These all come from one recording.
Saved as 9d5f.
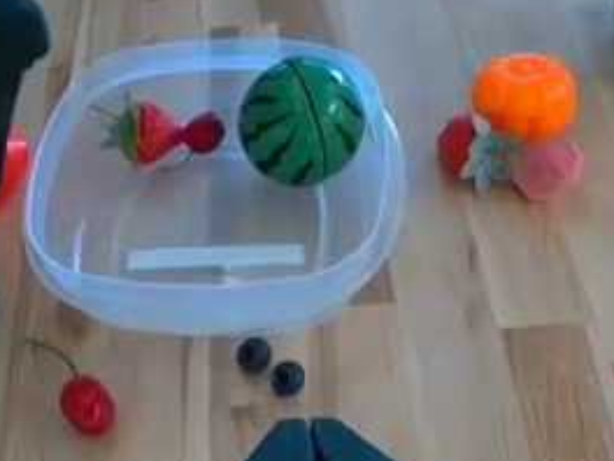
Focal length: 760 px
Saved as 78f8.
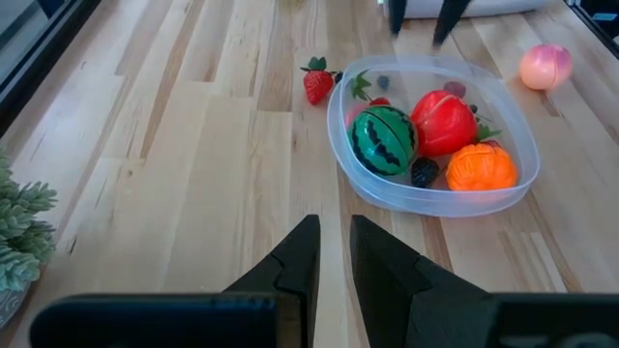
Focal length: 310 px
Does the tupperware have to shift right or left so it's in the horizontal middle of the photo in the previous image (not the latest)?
Right.
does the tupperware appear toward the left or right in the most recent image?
Right.
